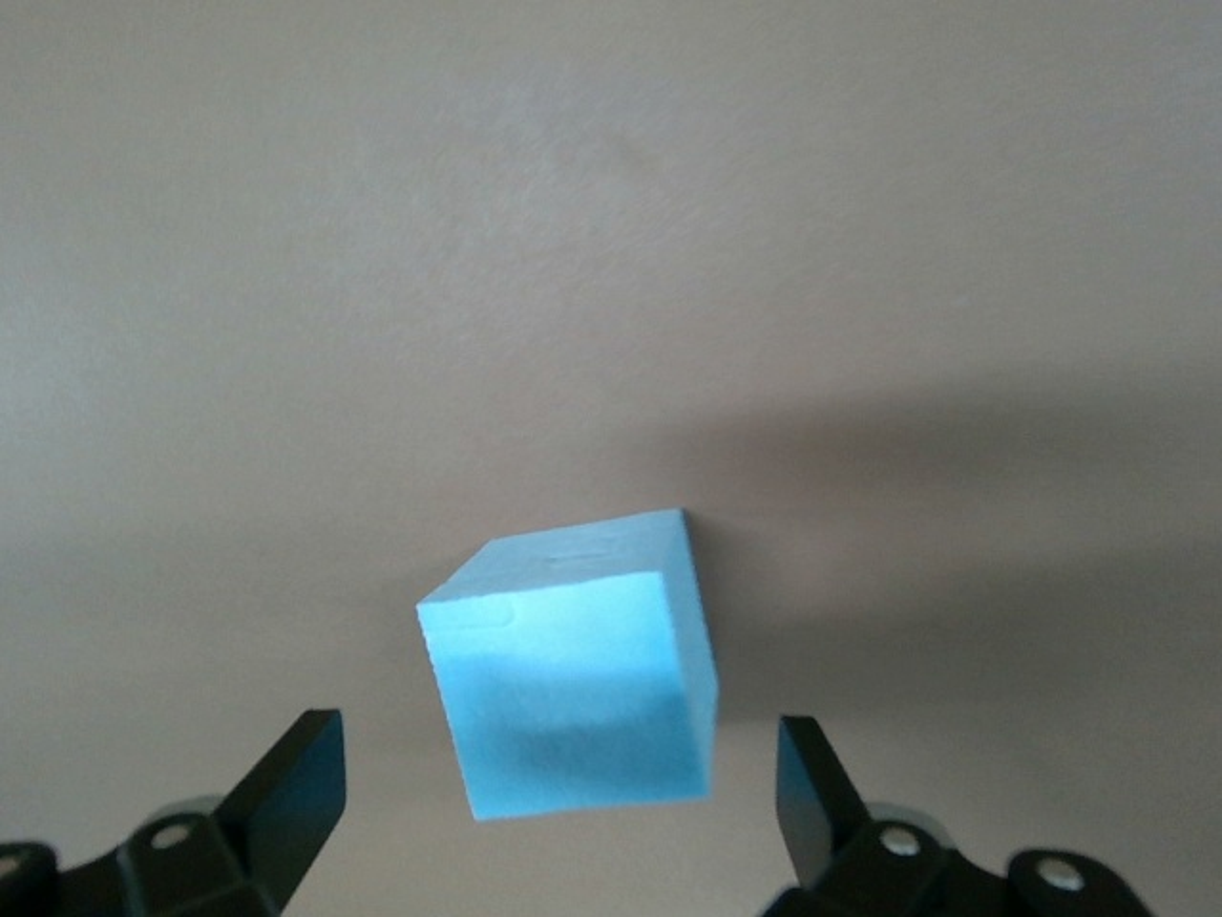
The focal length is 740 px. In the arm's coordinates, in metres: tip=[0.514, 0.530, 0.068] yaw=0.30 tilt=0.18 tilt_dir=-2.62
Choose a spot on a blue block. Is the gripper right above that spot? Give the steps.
Blue block: at (566, 635)
Spot straight below the gripper: (573, 717)
Error right in the picture: about -0.001 m
Error up in the picture: about 0.019 m
Picture right, in the arm's axes = (cos(yaw), sin(yaw)) = (cos(0.30), sin(0.30)) = (0.955, 0.296)
Picture up, in the arm's axes = (-sin(yaw), cos(yaw)) = (-0.296, 0.955)
Move = error right * picture right + error up * picture up = -0.001 * (0.955, 0.296) + 0.019 * (-0.296, 0.955) = (-0.007, 0.018) m
Goal = tip + move = (0.514, 0.530) + (-0.007, 0.018) = (0.507, 0.548) m
Distance to move = sqrt((-0.007)^2 + 0.018^2) = 0.019 m
Lined up (within 0.02 m)? 0.019 < 0.02, so yes
